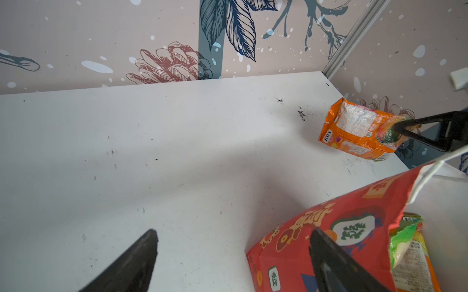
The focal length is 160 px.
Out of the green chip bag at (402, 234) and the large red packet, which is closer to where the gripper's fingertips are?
the large red packet
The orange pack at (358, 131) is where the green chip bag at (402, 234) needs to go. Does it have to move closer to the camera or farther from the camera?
farther
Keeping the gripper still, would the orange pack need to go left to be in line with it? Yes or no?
yes
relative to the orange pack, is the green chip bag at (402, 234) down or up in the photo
down
